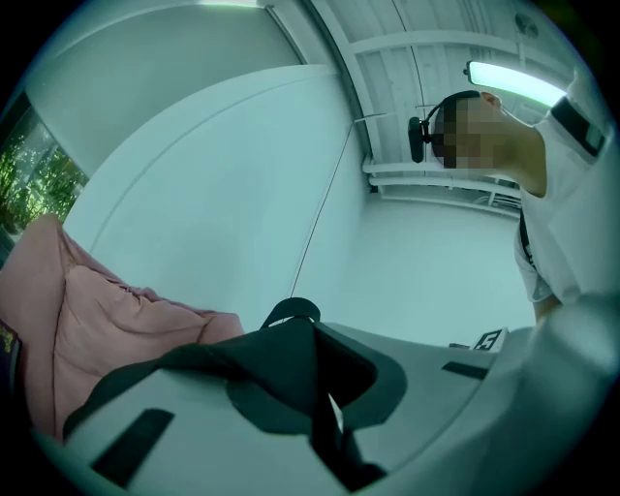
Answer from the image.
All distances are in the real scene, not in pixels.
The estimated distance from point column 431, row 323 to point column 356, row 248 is 98.0 cm.
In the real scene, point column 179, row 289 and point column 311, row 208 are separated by 69.4 cm, point to point.
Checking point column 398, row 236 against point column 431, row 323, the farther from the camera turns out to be point column 398, row 236.
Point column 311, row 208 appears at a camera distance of 79.9 cm.
